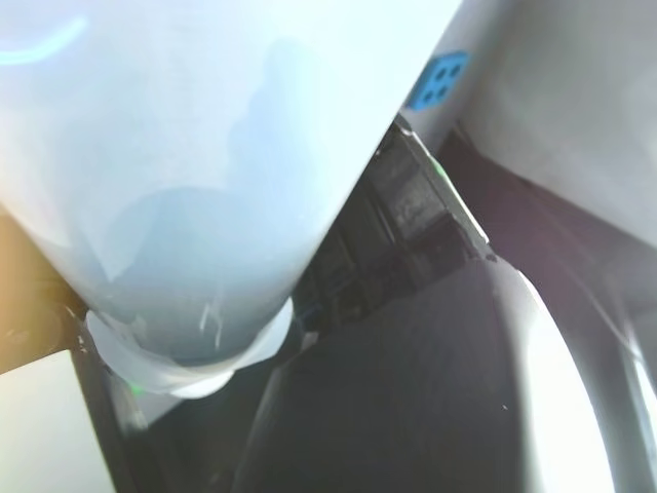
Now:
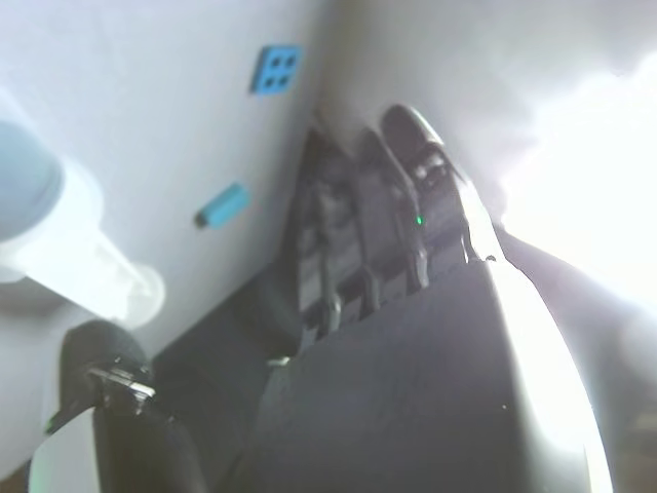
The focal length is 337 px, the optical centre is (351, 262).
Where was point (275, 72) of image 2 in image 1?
[438, 84]
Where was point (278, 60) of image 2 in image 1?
[444, 71]
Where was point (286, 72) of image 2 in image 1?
[448, 82]
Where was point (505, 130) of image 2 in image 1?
out of view
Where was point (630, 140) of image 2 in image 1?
out of view
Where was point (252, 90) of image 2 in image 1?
[407, 107]
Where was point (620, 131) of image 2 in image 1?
out of view
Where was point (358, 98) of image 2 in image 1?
[515, 96]
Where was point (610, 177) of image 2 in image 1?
out of view
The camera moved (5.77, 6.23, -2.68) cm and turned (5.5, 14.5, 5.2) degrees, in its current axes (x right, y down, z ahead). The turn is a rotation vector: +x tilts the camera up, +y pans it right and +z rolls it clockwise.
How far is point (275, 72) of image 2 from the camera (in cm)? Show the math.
In image 1: (438, 84)
Lens distortion: small
Without the rotation = (438, 84) rotated by (-5.5, -14.5, -5.2) degrees = (335, 125)
Shift in x = 335 − 275 = 60 px
Pixels from centre = 335 − 351 = -16 px
Depth = (focal length × move right − pixels from centre × move ahead) / shift = (337 × 5.77 − (-16) × (-2.68)) / 60 = (1944.49 − 42.88) / 60 = 1901.61 / 60 = 31.7 cm
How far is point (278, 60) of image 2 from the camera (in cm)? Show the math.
In image 1: (444, 71)
Lens distortion: small
Without the rotation = (444, 71) rotated by (-5.5, -14.5, -5.2) degrees = (340, 113)
Shift in x = 340 − 278 = 62 px
Pixels from centre = 340 − 351 = -11 px
Depth = (focal length × move right − pixels from centre × move ahead) / shift = (337 × 5.77 − (-11) × (-2.68)) / 62 = (1944.49 − 29.48) / 62 = 1915.01 / 62 = 30.9 cm
